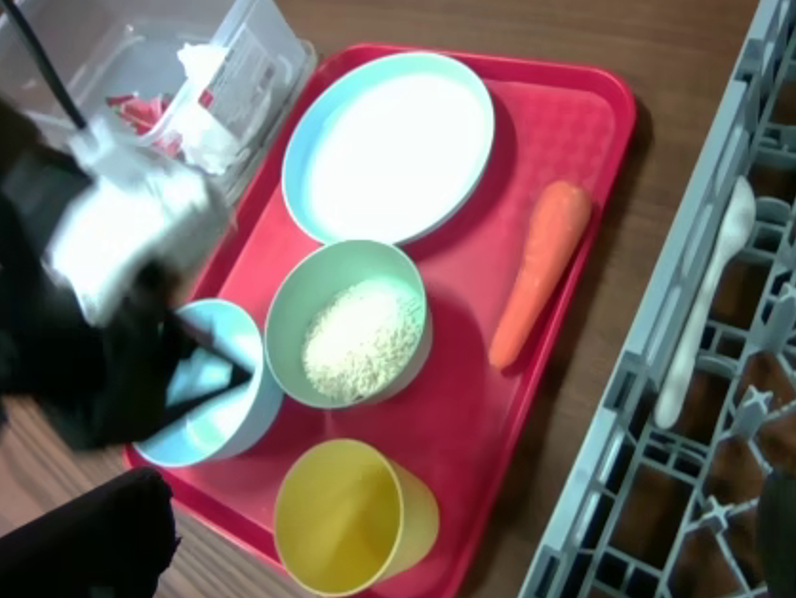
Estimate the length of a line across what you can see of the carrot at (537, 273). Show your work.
True span ~ 12.8 cm
Edges: (499, 369), (573, 185)
Span in pixels = sqrt((573 - 499)**2 + (369 - 185)**2) = 198 px
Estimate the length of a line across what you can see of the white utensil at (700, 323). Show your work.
True span ~ 14.8 cm
Edges: (663, 426), (750, 188)
Span in pixels = sqrt((750 - 663)**2 + (426 - 188)**2) = 253 px
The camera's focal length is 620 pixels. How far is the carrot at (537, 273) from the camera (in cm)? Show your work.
Depth = focal length * true span / span in pixels = 620 * 12.8 / 198 = 40.1 cm
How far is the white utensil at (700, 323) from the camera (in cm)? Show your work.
Depth = focal length * true span / span in pixels = 620 * 14.8 / 253 = 36.3 cm
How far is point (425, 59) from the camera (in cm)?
51.7
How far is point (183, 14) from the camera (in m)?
0.620
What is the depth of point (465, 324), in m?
0.429
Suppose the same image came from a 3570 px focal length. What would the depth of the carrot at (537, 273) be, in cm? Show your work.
Depth = focal length * true span / span in pixels = 3570 * 12.8 / 198 = 230.8 cm
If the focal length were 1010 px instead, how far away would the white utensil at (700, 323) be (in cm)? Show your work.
Depth = focal length * true span / span in pixels = 1010 * 14.8 / 253 = 59.1 cm
